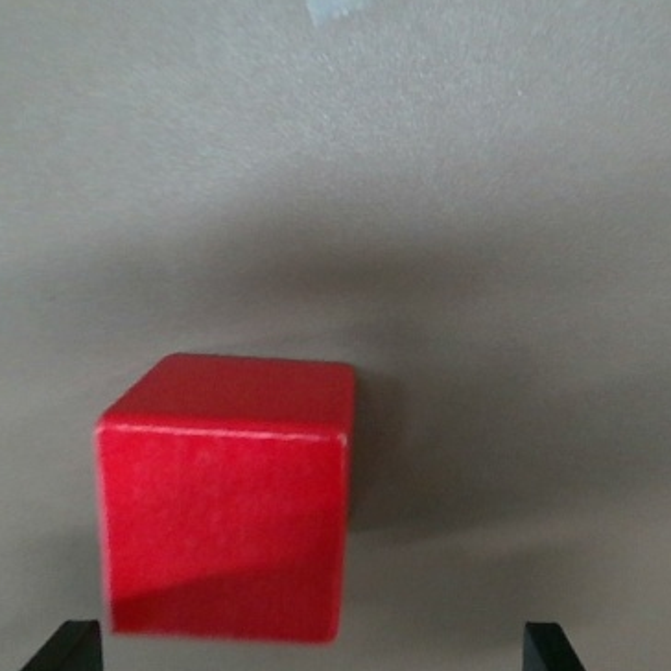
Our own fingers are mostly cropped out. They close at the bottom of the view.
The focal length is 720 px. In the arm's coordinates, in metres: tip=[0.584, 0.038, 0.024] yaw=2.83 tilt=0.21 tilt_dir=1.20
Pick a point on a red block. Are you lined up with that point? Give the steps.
Red block: at (227, 500)
Going straight down, the gripper lands at: (323, 560)
Error right in the picture ≈ -0.015 m
Error up in the picture ≈ 0.043 m
Picture right, in the arm's axes = (cos(yaw), sin(yaw)) = (cos(2.83), sin(2.83)) = (-0.952, 0.307)
Picture up, in the arm's axes = (-sin(yaw), cos(yaw)) = (-0.307, -0.952)
Move = error right × picture right + error up × picture up = -0.015 × (-0.952, 0.307) + 0.043 × (-0.307, -0.952) = (0.001, -0.046) m
Goal = tip + move = (0.584, 0.038) + (0.001, -0.046) = (0.585, -0.008) m
Length of the move = √(0.001² + (-0.046)²) = 0.046 m
Lined up (within 0.02 m)? 0.046 ≥ 0.02, so no
